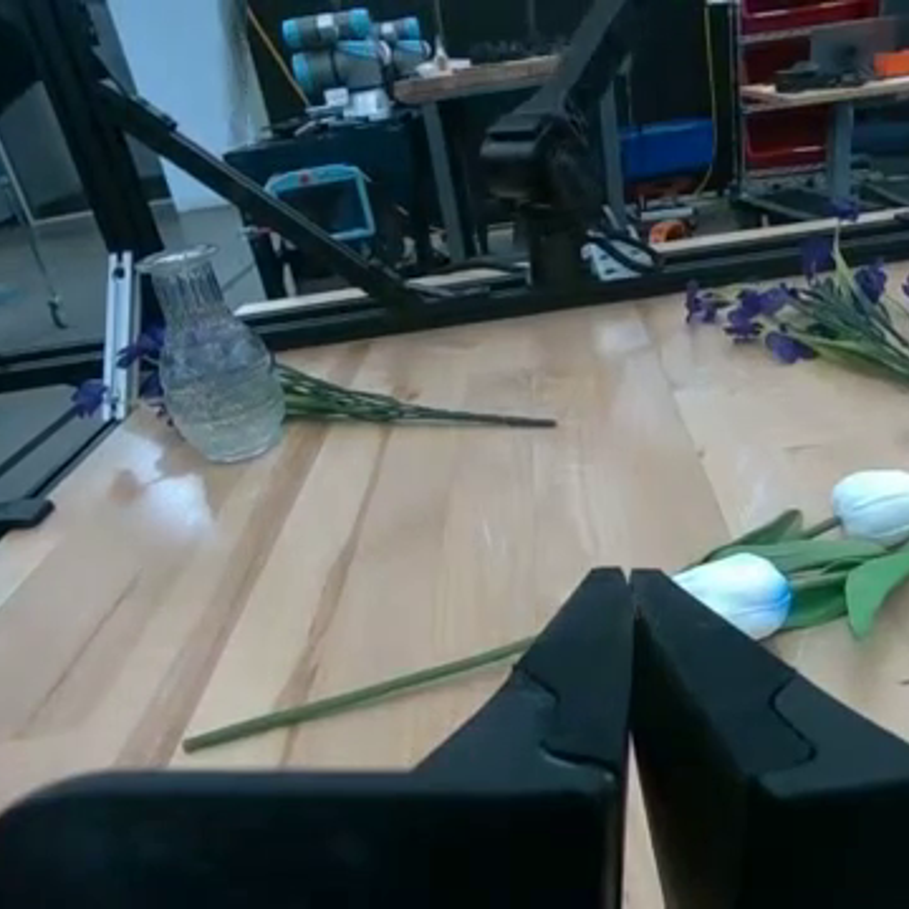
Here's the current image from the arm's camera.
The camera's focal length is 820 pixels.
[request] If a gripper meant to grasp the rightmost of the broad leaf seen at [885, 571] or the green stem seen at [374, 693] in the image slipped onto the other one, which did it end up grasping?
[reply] the green stem
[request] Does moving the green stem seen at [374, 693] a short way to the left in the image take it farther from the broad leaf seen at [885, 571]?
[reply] yes
